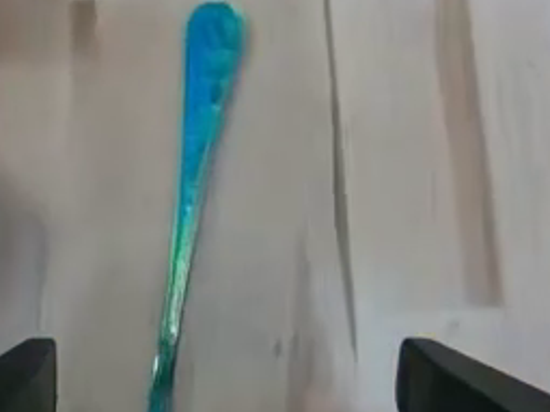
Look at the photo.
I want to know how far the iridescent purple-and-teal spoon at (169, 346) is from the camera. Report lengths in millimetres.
The iridescent purple-and-teal spoon at (169, 346) sits about 207 mm away.
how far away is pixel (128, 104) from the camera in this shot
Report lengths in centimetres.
22.7 cm.
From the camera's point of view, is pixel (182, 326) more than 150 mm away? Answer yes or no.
Yes
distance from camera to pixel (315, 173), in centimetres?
Around 22.3 cm.
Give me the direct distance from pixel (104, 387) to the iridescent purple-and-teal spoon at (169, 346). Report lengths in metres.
Roughly 0.023 m in a straight line.
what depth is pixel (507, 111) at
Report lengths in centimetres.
23.0 cm from the camera.
